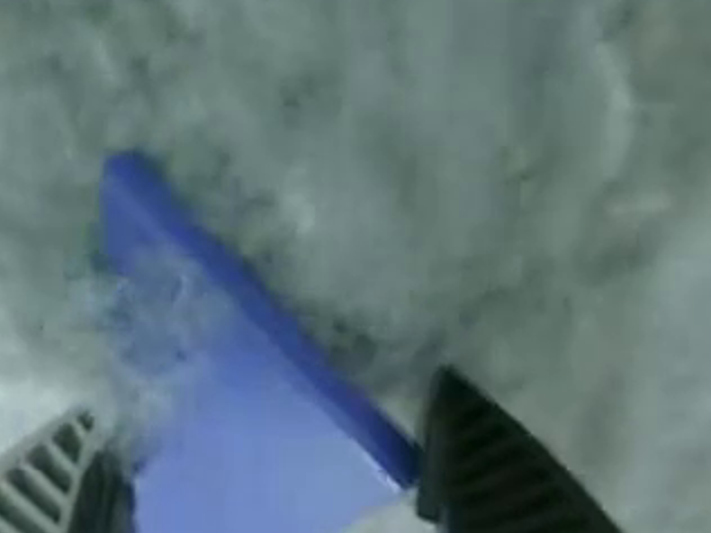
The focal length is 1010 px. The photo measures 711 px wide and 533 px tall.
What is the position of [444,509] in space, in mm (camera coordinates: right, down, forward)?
(9, 25, 104)

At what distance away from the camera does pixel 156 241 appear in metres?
0.102

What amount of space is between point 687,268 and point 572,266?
0.012 m

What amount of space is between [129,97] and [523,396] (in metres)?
0.055

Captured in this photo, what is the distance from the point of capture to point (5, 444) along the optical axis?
112mm

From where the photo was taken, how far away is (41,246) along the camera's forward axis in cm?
10.2

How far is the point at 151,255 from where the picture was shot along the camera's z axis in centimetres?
10.2

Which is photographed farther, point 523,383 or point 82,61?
point 523,383

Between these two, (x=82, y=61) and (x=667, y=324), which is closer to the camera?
(x=82, y=61)

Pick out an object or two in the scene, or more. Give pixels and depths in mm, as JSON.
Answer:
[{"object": "dark blue wooden triangle", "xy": [232, 426], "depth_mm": 110}]

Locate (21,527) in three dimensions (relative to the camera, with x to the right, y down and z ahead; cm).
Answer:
(-3.3, 2.6, 9.6)

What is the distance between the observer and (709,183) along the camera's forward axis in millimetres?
109

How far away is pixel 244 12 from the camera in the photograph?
9.5 centimetres

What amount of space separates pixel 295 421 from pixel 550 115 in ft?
0.134

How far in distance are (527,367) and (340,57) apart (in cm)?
4.2

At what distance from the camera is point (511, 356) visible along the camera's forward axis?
0.116 m

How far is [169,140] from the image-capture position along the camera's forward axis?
0.326ft
